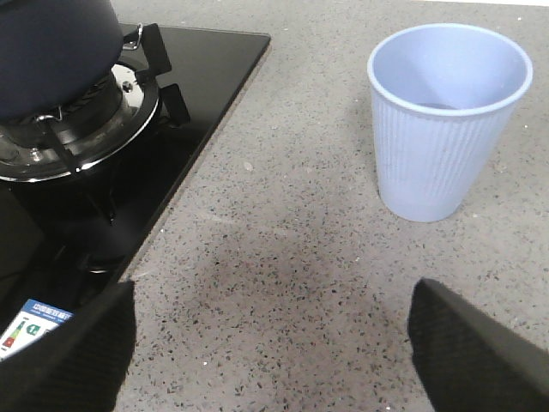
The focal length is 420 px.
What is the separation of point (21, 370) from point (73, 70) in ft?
0.937

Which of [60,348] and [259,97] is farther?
[259,97]

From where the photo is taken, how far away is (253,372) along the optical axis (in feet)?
0.790

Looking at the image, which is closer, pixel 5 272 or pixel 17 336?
pixel 17 336

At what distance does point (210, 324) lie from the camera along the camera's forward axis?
0.263 metres

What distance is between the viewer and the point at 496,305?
24.9 cm

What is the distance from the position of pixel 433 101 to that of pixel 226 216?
166 mm

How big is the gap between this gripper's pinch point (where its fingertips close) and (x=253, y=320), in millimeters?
151

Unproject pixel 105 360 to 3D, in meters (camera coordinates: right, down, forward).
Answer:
(-0.039, 0.037, 0.097)

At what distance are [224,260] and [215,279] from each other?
0.015 m

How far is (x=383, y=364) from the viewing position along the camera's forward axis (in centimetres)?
23.5

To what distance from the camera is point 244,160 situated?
13.85 inches

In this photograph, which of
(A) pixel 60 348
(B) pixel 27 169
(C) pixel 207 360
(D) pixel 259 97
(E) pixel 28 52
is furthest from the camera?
(D) pixel 259 97

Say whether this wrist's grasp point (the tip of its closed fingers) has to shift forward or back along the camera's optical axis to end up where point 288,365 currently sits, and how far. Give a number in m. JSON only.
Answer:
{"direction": "forward", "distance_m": 0.124}

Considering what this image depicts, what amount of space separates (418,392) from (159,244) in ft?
0.632

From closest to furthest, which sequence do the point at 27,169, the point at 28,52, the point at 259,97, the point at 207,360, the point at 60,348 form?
the point at 60,348, the point at 207,360, the point at 28,52, the point at 27,169, the point at 259,97

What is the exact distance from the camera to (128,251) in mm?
297

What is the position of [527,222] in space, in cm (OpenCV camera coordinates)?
(16.6, 1.7, 28.1)

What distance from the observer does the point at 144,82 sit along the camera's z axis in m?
0.408

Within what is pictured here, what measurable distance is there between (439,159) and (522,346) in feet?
0.529

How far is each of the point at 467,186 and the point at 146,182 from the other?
236 mm

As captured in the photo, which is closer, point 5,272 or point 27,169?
point 5,272

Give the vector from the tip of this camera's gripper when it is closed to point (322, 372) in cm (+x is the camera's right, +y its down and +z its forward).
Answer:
(2.5, 6.6, 11.9)

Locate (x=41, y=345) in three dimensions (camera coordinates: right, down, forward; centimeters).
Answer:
(-4.5, 2.8, 8.1)

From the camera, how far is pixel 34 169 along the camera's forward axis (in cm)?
34.5

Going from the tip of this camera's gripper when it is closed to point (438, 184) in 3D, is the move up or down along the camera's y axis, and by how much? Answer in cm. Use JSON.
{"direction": "up", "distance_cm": 3.9}

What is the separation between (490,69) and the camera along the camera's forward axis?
24.6 centimetres
